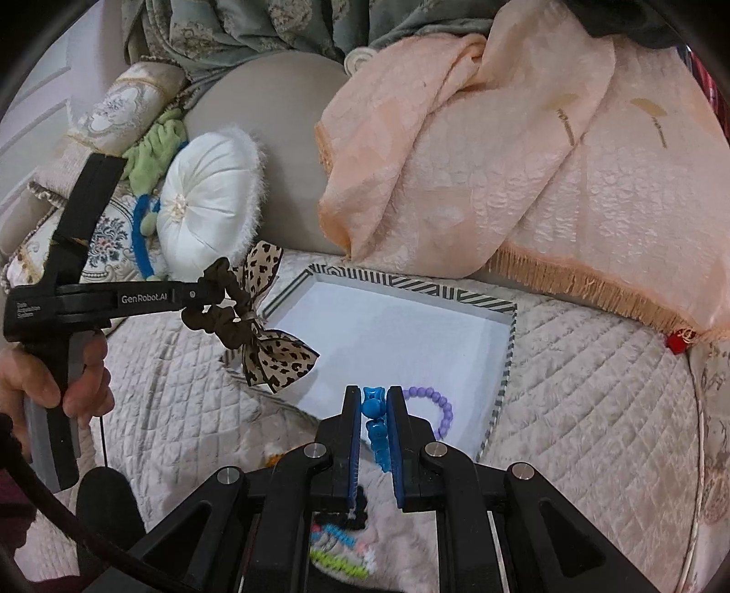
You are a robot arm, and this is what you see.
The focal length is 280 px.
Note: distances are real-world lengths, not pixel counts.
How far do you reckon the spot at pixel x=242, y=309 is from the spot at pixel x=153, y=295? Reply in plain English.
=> That's roughly 9.5 centimeters.
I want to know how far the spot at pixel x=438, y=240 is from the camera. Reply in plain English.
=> Roughly 39.9 centimeters from the viewpoint.
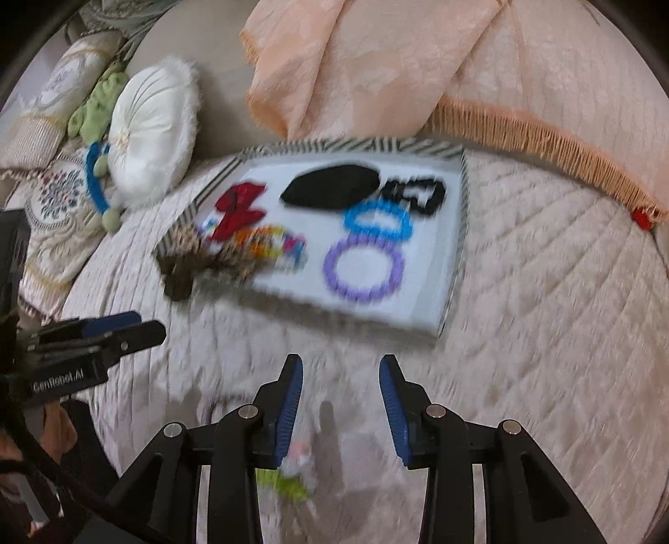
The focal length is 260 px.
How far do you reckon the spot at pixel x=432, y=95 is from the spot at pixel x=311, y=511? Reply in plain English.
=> That's roughly 41.9 centimeters.
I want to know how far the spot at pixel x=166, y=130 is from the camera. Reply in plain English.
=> Roughly 34.6 centimeters from the viewpoint.
